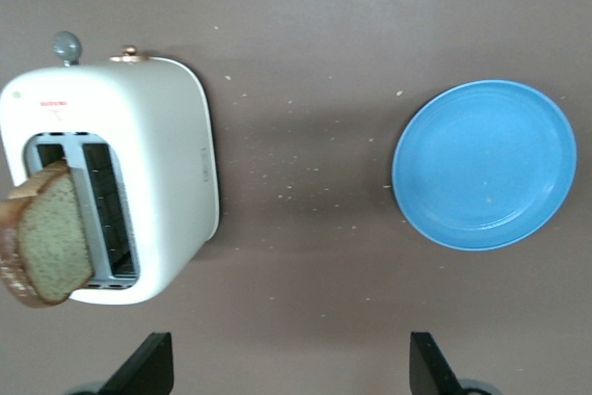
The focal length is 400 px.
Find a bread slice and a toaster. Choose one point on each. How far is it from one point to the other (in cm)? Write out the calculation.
Bread slice: pixel (36, 228), depth ≈ 30.7 cm
Toaster: pixel (126, 119), depth ≈ 32.2 cm
Difference in the image plane ≈ 10.6 cm
Depth difference = 32.2 - 30.7 = 1.5 cm
Total distance = √(difference in the image plane² + depth difference²) = √(10.6² + 1.5²) = 10.7 cm
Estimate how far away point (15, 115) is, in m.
0.324
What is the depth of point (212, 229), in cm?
50.4
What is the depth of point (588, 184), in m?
0.467
